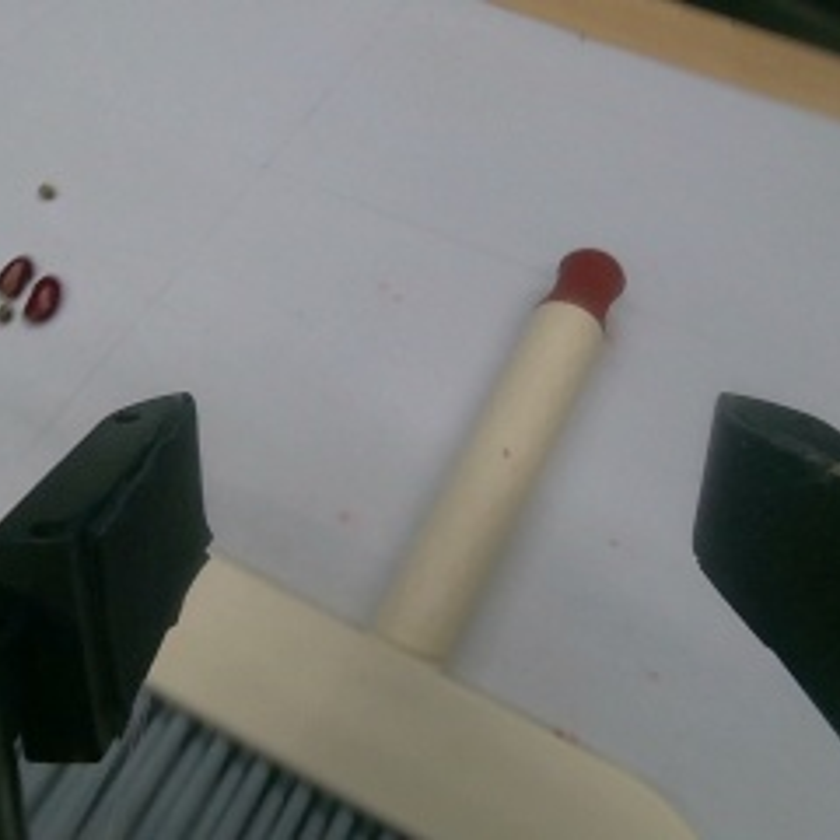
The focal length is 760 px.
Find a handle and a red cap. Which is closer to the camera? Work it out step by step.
Handle: pixel (432, 600), depth ≈ 19.2 cm
Red cap: pixel (589, 274), depth ≈ 25.1 cm
Comparison: 19.2 < 25.1
Closer: handle
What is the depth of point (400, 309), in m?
0.245
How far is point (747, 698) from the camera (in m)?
0.190
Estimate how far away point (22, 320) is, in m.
0.226
